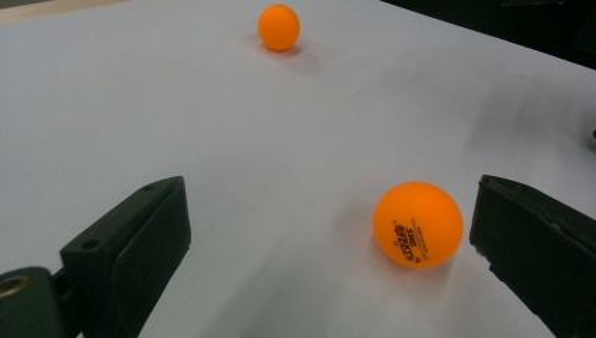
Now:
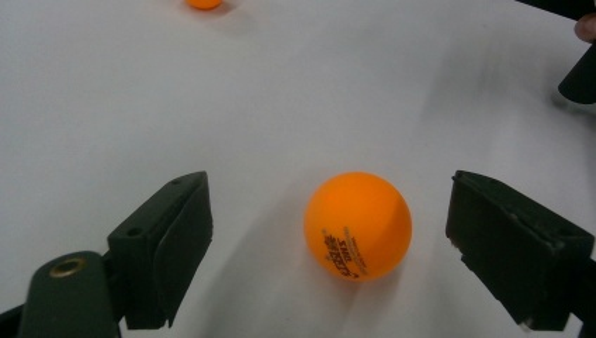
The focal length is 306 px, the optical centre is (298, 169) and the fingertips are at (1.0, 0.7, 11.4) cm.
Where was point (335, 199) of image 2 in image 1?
[403, 198]
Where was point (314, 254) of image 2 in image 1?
[381, 242]
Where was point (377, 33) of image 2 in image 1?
[424, 76]
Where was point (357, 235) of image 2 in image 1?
[422, 226]
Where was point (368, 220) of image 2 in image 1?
[431, 215]
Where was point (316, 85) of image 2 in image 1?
[373, 116]
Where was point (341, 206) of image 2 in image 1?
[409, 203]
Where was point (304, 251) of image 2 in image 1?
[370, 243]
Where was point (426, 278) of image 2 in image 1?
[471, 277]
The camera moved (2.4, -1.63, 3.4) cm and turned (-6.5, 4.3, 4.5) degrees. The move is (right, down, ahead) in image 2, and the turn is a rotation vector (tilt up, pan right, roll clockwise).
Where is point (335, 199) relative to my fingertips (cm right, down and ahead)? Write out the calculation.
In image 1: (403, 198)
Lens distortion: small
Corrected for the turn = (403, 198) rotated by (6.5, -4.3, -4.5) degrees = (378, 156)
Disparity in x = 378 - 335 = 43 px
Pixels from centre = 378 - 298 = 80 px
Depth = (focal length × move right - pixels from centre × move ahead) / disparity = (306 × 2.4 - 80 × 3.4) / 43 = (734.4 - 272) / 43 = 462.4 / 43 = 10.8 cm
Right of the camera = (x - centre x) × depth / focal length = (335 - 298) × 10.8 / 306 = 1.3 cm
Down from the camera = (y - centre y) × depth / focal length = (199 - 169) × 10.8 / 306 = 1.1 cm
From the fingertips = (right, down, depth) - fingertips = (1.3, 1.1, 10.8) - (1.0, 0.7, 11.4) = (0.3, 0.4, -0.6) cm
Would the fingertips close on that exact spot? yes
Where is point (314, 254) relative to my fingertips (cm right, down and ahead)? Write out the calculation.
In image 1: (381, 242)
Lens distortion: small
Corrected for the turn = (381, 242) rotated by (6.5, -4.3, -4.5) degrees = (359, 200)
Disparity in y = 200 - 254 = -54 px
Pixels from centre = 200 - 169 = 31 px
Depth = (focal length × move down - pixels from centre × move ahead) / disparity = (306 × (-1.63) - 31 × 3.4) / (-54) = (-498.78 - 105.4) / (-54) = -604.18 / (-54) = 11.2 cm
Right of the camera = (x - centre x) × depth / focal length = (314 - 298) × 11.2 / 306 = 0.6 cm
Down from the camera = (y - centre y) × depth / focal length = (254 - 169) × 11.2 / 306 = 3.1 cm
From the fingertips = (right, down, depth) - fingertips = (0.6, 3.1, 11.2) - (1.0, 0.7, 11.4) = (-0.4, 2.4, -0.2) cm
Would the fingertips close on that exact spot? no
